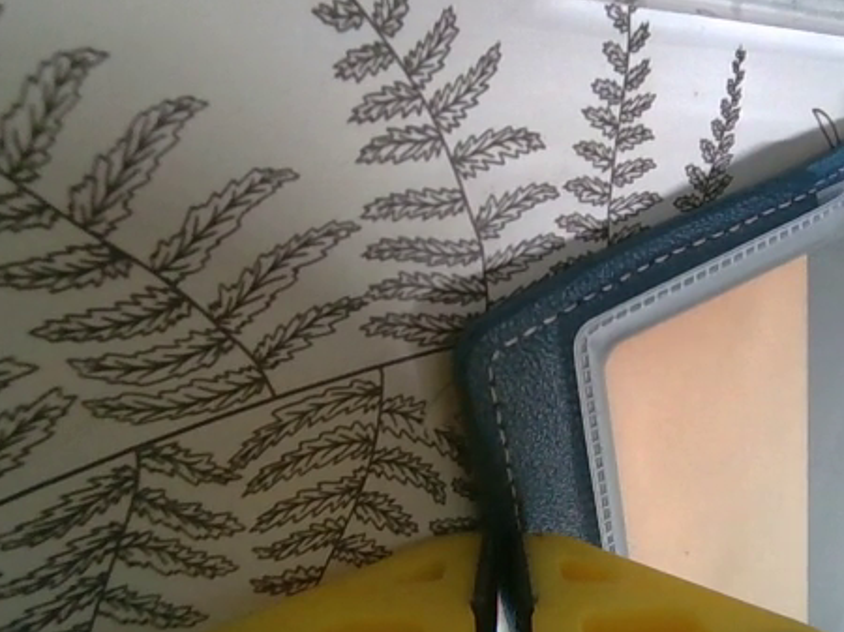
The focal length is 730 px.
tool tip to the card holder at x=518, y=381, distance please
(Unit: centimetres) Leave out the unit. 2.8
